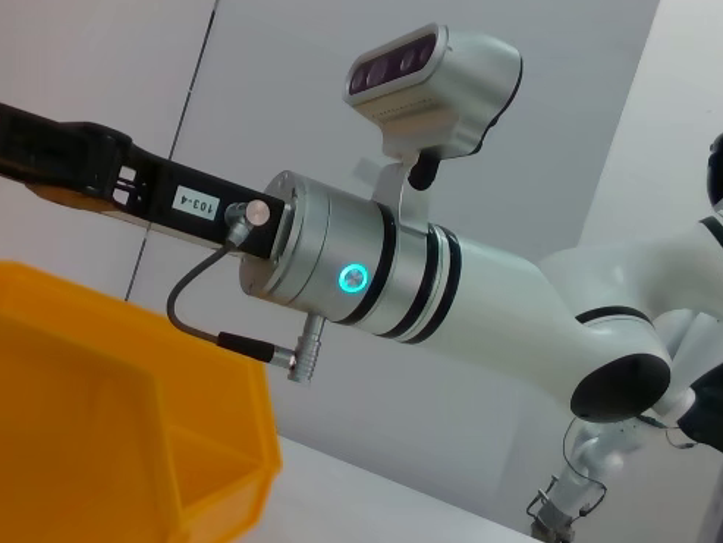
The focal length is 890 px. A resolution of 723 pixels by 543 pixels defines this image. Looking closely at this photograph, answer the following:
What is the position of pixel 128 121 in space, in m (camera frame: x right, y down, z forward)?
(-0.204, -0.132, 0.775)

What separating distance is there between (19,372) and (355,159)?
1.543 feet

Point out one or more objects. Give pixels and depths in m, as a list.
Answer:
- yellow bin (93, 452): 0.417 m

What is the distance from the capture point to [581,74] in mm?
804

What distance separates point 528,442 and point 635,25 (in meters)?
1.650

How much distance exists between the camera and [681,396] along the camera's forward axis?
1.824 m

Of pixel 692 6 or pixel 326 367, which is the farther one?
pixel 692 6

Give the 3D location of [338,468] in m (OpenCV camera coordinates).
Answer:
(-0.021, 0.173, 0.782)

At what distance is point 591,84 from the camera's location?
2.634 ft

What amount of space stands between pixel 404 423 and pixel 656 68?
5.762 feet

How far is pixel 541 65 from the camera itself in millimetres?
808

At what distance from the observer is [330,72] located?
842mm

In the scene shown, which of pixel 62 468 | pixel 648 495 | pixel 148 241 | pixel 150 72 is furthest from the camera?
pixel 648 495

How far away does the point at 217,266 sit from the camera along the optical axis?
86.7 cm

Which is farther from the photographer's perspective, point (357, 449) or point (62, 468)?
point (357, 449)

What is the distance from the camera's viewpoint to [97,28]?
26.84 inches

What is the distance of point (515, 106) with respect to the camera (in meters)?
0.813

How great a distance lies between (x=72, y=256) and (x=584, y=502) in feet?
4.797
